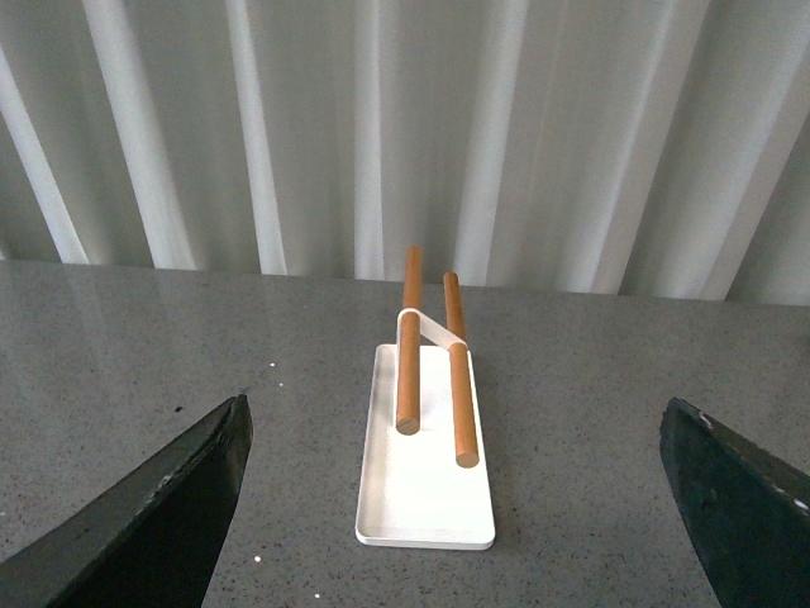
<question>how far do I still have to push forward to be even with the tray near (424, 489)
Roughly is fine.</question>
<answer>About 21 centimeters</answer>
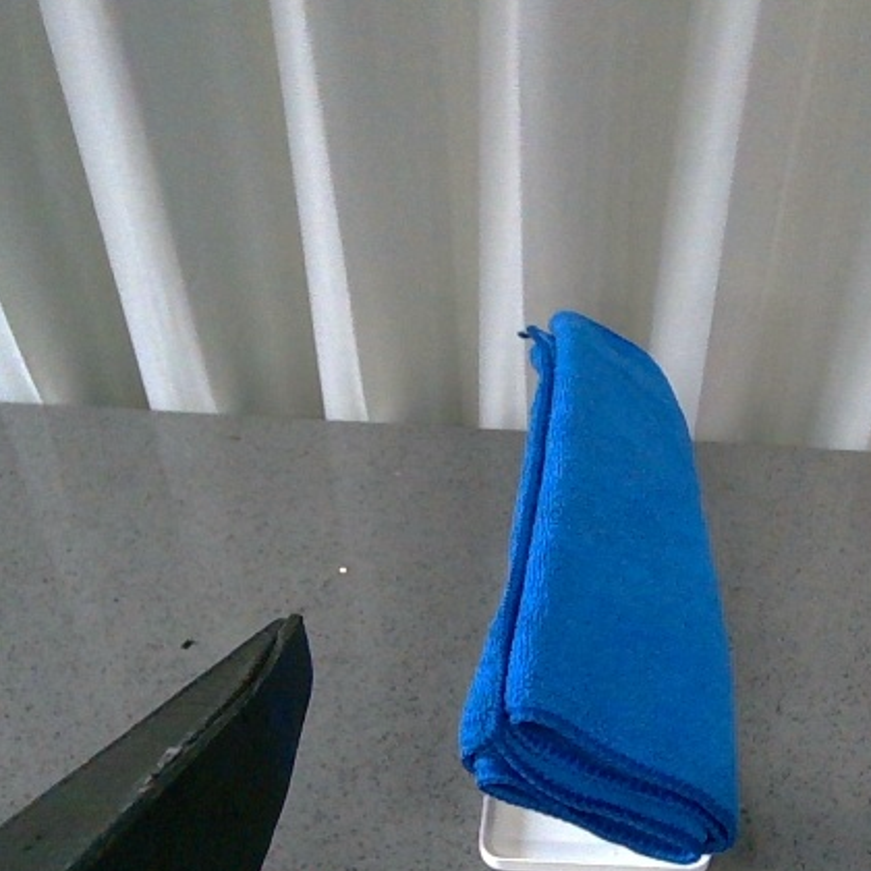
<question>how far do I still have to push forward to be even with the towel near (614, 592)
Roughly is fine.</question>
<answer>About 18 centimeters</answer>
